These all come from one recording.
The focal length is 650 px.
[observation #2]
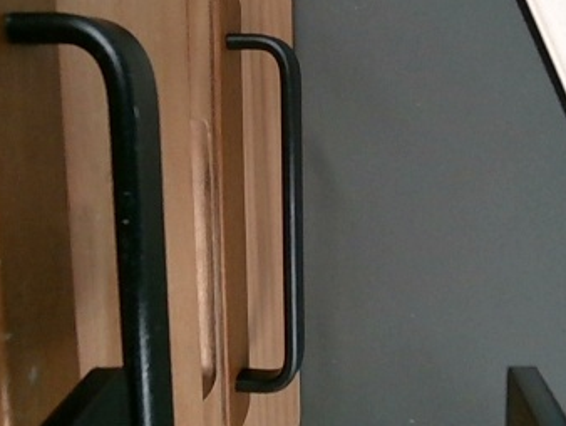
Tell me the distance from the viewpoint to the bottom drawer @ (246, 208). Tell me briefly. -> 320 millimeters from the camera.
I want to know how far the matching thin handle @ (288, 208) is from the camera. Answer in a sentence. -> The matching thin handle @ (288, 208) sits about 300 millimeters away.
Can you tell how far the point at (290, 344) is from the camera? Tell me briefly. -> Maybe 312 millimeters.
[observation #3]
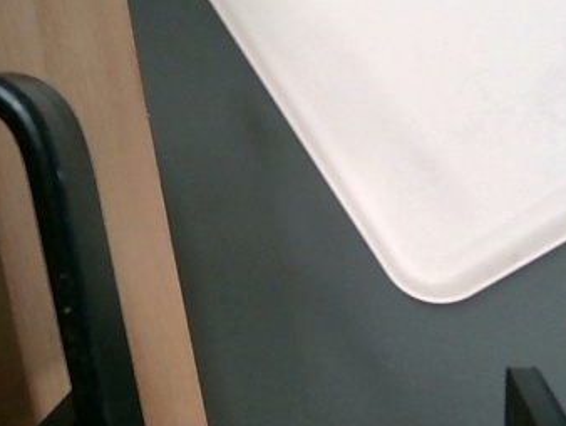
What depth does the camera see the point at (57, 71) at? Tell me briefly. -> Maybe 207 millimeters.
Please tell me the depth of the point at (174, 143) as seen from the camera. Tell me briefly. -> Around 409 millimeters.
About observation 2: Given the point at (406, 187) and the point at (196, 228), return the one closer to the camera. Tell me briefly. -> The point at (196, 228), it seems.
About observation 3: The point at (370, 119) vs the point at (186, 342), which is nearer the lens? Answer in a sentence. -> It looks like the point at (186, 342) is nearer.
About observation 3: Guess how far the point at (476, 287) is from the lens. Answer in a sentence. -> The depth is 374 millimeters.
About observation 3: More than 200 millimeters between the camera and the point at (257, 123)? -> Yep
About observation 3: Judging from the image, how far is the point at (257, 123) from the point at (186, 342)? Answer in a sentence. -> I get 168 millimeters.
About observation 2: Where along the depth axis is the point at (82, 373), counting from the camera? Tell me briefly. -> About 184 millimeters from the camera.
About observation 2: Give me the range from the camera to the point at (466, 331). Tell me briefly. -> Approximately 423 millimeters.
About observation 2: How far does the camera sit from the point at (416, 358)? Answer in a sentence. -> The camera is 436 millimeters from the point at (416, 358).
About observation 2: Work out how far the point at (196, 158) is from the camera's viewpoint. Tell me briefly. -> Maybe 269 millimeters.
